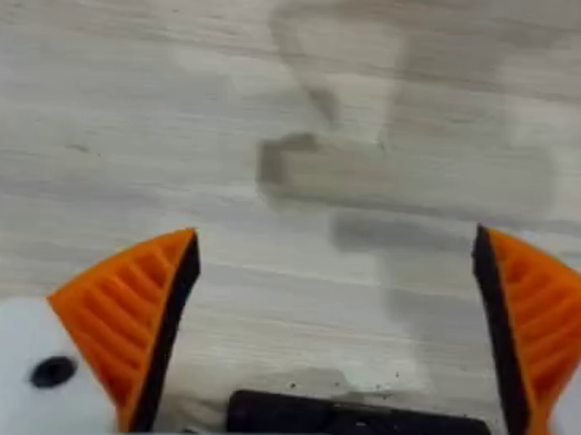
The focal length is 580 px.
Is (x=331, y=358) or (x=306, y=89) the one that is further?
(x=331, y=358)

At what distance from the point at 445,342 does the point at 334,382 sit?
89 mm

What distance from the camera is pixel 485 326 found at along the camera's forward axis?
1.385 ft

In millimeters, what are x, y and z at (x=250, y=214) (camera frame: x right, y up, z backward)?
(-27, 2, -408)

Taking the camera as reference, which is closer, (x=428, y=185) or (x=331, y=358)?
(x=428, y=185)

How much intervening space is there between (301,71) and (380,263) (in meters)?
0.145

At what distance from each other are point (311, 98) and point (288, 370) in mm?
205

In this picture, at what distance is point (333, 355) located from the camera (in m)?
0.436

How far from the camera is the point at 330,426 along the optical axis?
1.425ft

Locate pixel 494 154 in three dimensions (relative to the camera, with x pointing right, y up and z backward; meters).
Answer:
(0.139, 0.043, -0.385)

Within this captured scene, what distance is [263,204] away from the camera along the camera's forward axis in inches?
15.98

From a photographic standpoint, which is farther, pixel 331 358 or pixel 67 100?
pixel 331 358

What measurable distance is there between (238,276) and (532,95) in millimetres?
238

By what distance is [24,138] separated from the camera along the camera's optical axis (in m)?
0.403

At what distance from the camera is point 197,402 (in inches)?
17.92

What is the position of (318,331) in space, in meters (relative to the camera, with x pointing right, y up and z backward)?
(0.022, -0.085, -0.431)

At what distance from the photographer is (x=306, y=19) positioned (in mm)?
369

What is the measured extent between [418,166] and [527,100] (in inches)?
3.28

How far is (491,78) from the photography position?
1.219 ft

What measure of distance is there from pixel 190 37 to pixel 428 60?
0.154 m

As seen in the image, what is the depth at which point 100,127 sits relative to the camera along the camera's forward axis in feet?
1.304
